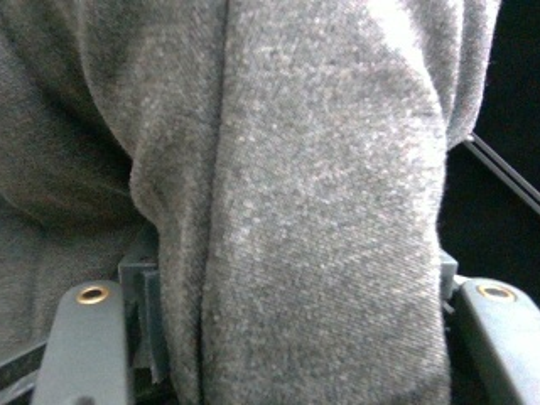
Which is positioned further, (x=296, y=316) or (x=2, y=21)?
(x=2, y=21)

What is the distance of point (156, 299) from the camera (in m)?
0.075

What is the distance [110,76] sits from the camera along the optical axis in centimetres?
7.1

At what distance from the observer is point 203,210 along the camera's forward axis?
0.062 metres

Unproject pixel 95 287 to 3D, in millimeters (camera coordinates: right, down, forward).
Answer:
(-36, 18, 72)

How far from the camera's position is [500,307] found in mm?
70

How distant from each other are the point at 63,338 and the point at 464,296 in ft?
0.242

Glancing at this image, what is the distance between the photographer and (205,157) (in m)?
0.062

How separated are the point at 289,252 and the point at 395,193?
19mm

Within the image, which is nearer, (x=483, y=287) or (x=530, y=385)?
(x=530, y=385)

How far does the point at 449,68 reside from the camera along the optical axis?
72mm

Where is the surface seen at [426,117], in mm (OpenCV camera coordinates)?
(26, -14, 63)

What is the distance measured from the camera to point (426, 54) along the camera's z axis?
0.229 ft

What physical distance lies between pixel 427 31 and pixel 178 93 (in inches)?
1.83

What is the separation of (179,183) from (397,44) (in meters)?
0.043

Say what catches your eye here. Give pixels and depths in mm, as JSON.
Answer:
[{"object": "gathered material", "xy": [304, 210], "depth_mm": 59}]

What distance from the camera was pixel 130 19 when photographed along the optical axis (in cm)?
6.3
